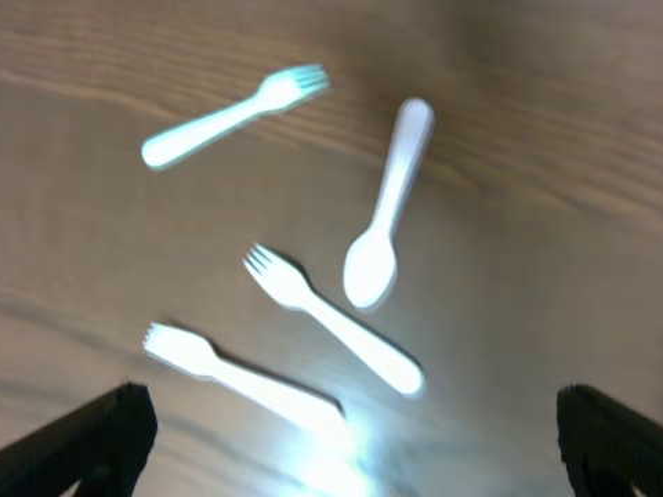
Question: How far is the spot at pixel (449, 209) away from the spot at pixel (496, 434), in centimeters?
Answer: Roughly 16.9 centimeters in a straight line.

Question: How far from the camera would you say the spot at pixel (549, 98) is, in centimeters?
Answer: It's about 33.1 centimeters away.

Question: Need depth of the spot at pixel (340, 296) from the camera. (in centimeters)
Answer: That's 34.3 centimeters.

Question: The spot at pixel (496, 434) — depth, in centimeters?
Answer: It's 32.1 centimeters away.

